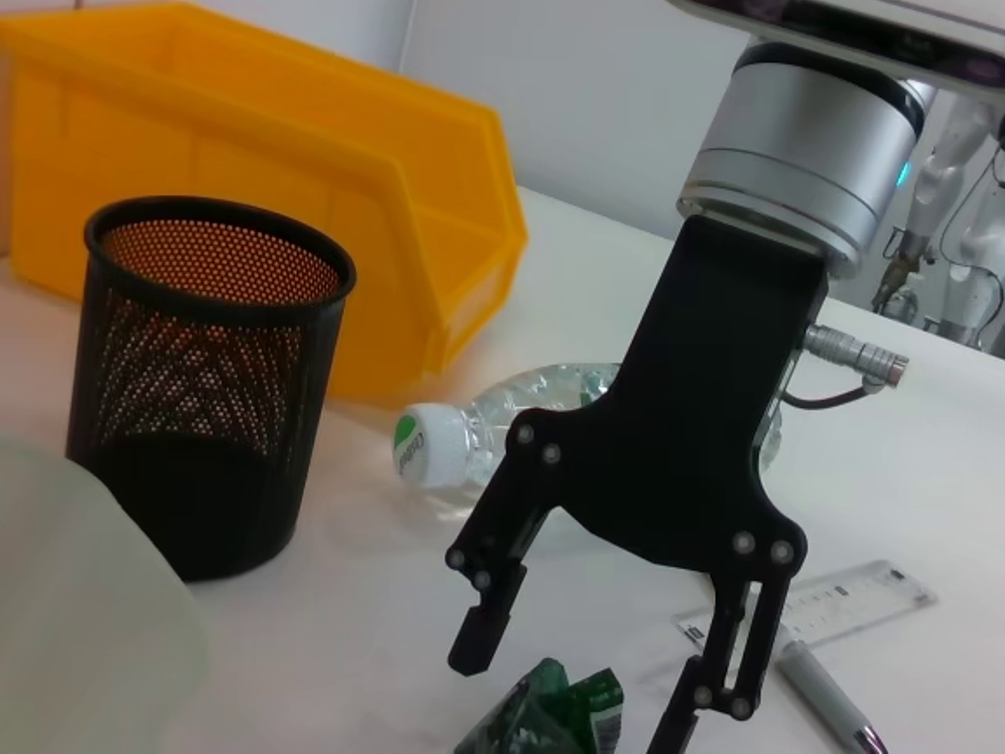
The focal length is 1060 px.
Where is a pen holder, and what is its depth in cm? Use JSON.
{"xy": [201, 386], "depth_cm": 32.0}
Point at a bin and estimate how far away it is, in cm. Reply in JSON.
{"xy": [264, 145], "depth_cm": 42.9}
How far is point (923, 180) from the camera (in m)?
2.304
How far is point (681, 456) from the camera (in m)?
0.259
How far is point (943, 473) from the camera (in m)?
0.588
